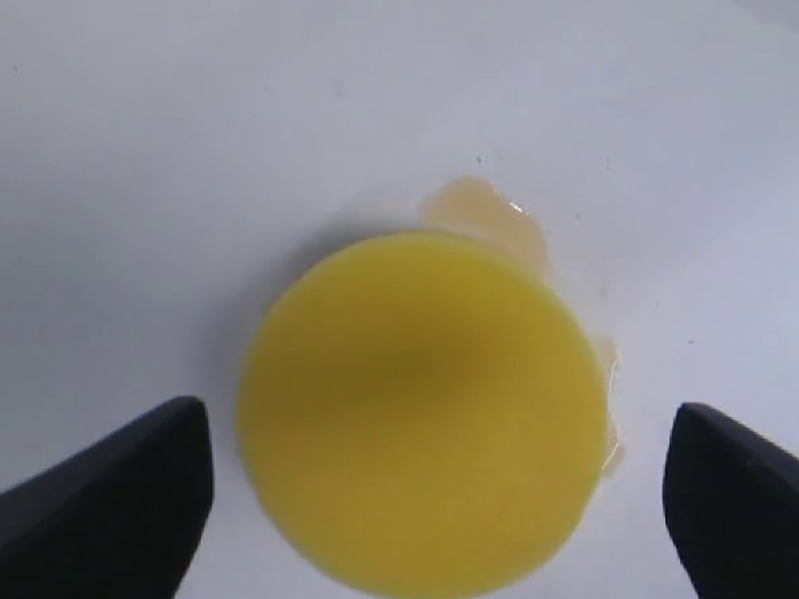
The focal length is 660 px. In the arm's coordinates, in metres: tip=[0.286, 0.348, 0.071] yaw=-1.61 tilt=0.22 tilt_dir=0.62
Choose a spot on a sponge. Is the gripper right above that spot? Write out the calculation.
Sponge: at (424, 410)
Where the gripper would land: (461, 390)
Gap right in the picture ≈ -0.010 m
Gap up in the picture ≈ -0.006 m
Picture right, in the arm's axes = (cos(yaw), sin(yaw)) = (cos(-1.61), sin(-1.61)) = (-0.039, -0.999)
Picture up, in the arm's axes = (-sin(yaw), cos(yaw)) = (0.999, -0.039)
Move = gap right · picture right + gap up · picture up = -0.010 · (-0.039, -0.999) + (-0.006) · (0.999, -0.039) = (-0.006, 0.010) m
New position = tip + move = (0.286, 0.348) + (-0.006, 0.010) = (0.280, 0.358) m
Length of the move = √((-0.006)² + 0.010²) = 0.012 m
Lined up (within 0.02 m)? 0.012 < 0.02, so yes
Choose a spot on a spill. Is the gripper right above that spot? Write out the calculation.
Spill: at (485, 217)
Where the gripper would land: (461, 390)
Gap right in the picture ≈ 0.003 m
Gap up in the picture ≈ 0.042 m
Picture right, in the arm's axes = (cos(yaw), sin(yaw)) = (cos(-1.61), sin(-1.61)) = (-0.039, -0.999)
Picture up, in the arm's axes = (-sin(yaw), cos(yaw)) = (0.999, -0.039)
Move = gap right · picture right + gap up · picture up = 0.003 · (-0.039, -0.999) + 0.042 · (0.999, -0.039) = (0.042, -0.005) m
New position = tip + move = (0.286, 0.348) + (0.042, -0.005) = (0.328, 0.343) m
Length of the move = √(0.042² + (-0.005)²) = 0.042 m
Lined up (within 0.02 m)? 0.042 ≥ 0.02, so no
